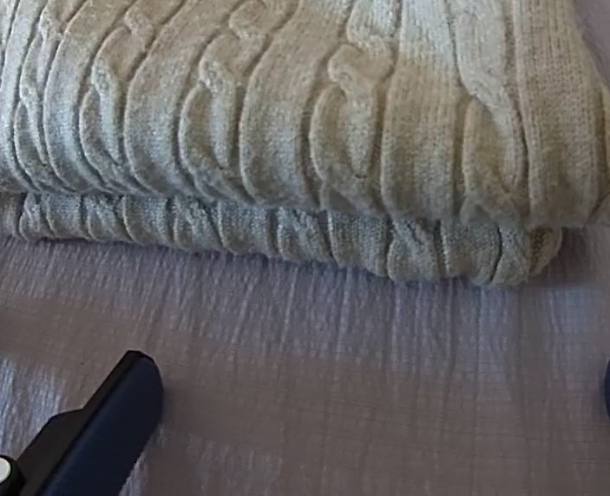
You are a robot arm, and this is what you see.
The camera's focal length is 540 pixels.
(1) the depth at the spot at [246, 293] (mm)?
Solution: Around 131 millimetres
(2) Is the spot at [381, 347] at less than 170 millimetres from the camera? Reply YES or NO.
Solution: YES
(3) Determine the distance from the spot at [246, 293] to the spot at [403, 267]. (Unit: mm)
Solution: Around 40 millimetres
(4) Could you estimate how far the spot at [403, 267] is from the camera (mm)?
Solution: Around 116 millimetres
